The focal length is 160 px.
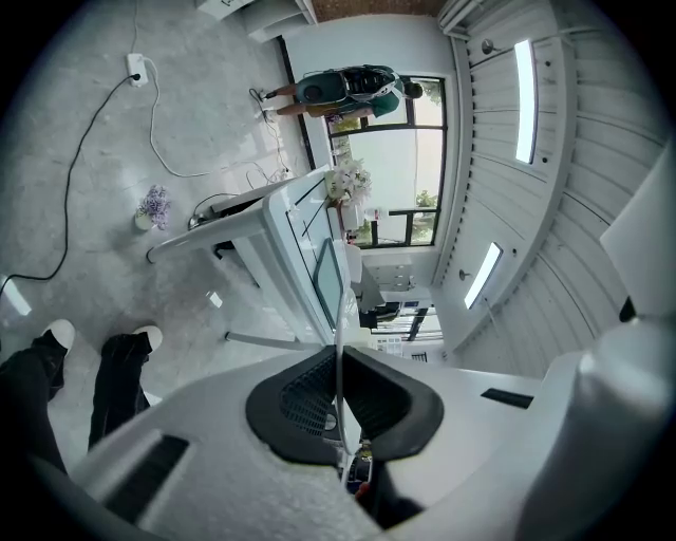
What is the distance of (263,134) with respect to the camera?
131.4 cm

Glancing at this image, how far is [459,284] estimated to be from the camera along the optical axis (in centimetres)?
300.6

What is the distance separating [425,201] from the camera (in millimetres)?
3081

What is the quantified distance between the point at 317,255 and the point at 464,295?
3.585 m

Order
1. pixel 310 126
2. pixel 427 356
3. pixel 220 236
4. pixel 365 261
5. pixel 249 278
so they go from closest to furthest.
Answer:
pixel 220 236, pixel 249 278, pixel 310 126, pixel 365 261, pixel 427 356

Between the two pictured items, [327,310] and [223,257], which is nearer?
[327,310]

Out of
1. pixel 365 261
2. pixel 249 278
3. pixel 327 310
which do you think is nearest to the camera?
pixel 327 310

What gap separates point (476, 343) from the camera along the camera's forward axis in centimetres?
223.1

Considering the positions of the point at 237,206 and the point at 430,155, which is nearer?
the point at 237,206

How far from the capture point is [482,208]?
205.8 centimetres

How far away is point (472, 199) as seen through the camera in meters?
2.288

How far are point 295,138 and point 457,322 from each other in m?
4.754

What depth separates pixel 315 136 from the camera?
7.511 feet

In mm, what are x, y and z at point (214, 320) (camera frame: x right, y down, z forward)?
(-783, 339, 842)

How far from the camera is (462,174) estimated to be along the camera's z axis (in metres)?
2.258

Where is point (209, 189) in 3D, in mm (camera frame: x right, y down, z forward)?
(-844, -514, 821)

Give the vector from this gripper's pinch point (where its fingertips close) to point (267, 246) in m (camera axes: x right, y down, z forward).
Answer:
(-0.184, -0.106, 0.269)

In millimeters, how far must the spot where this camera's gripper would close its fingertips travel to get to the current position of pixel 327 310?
438

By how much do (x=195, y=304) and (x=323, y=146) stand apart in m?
2.929

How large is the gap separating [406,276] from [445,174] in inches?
93.85

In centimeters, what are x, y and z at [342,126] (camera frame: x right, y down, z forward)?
(8.8, -258.9, 235.3)

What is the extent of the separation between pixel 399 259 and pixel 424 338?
3.500 meters

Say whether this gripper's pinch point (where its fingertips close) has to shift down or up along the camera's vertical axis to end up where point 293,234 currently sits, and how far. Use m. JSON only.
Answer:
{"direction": "up", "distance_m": 0.130}

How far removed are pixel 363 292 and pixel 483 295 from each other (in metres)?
2.423

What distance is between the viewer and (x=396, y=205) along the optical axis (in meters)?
3.250

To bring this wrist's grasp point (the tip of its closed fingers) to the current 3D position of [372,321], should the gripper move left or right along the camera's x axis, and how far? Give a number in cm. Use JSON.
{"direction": "right", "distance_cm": 73.3}
